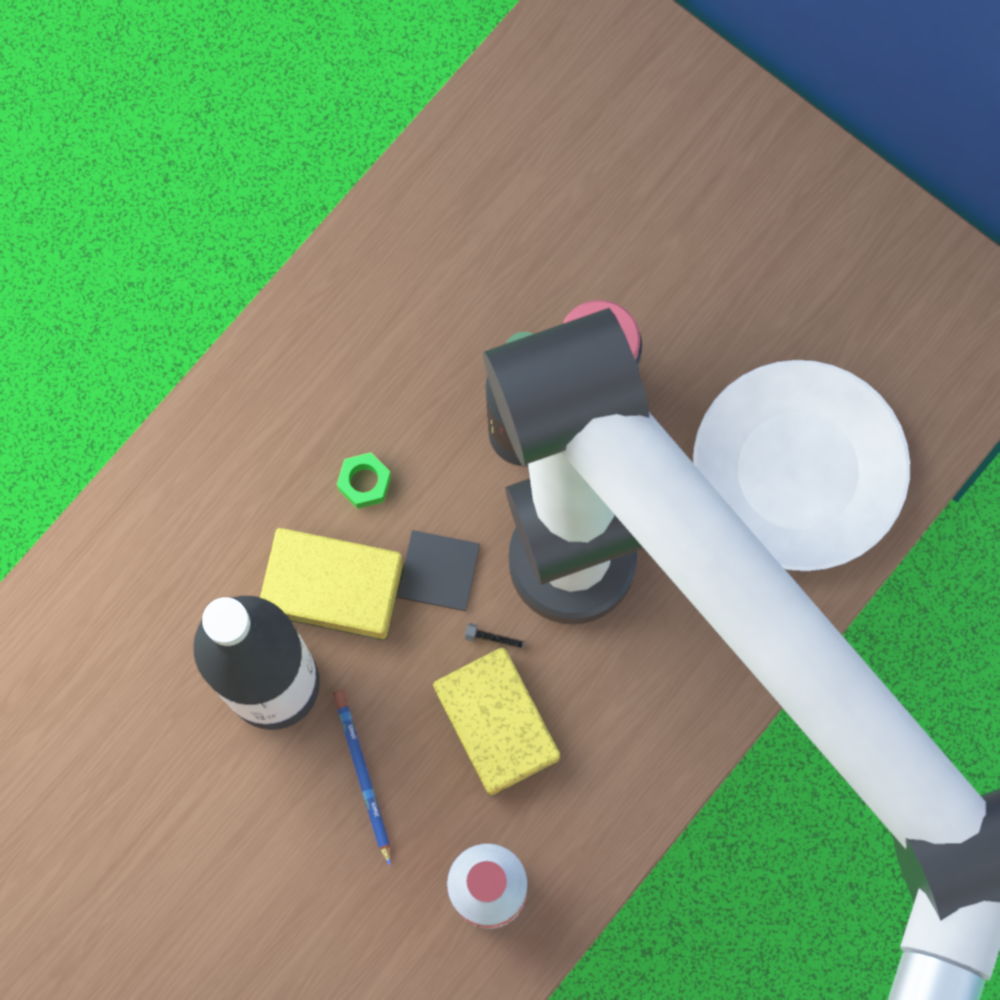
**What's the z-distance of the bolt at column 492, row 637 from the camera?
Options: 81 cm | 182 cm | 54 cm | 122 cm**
182 cm

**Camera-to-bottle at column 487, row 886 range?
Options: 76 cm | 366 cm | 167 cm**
167 cm

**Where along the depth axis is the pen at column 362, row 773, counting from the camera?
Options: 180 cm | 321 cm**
180 cm

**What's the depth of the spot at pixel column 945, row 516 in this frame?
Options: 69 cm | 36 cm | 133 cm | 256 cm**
256 cm

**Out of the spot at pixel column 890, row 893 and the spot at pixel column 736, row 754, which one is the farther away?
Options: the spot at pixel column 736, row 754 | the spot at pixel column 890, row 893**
the spot at pixel column 890, row 893

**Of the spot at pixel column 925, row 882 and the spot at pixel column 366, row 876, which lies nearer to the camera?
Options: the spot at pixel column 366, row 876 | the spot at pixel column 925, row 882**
the spot at pixel column 925, row 882

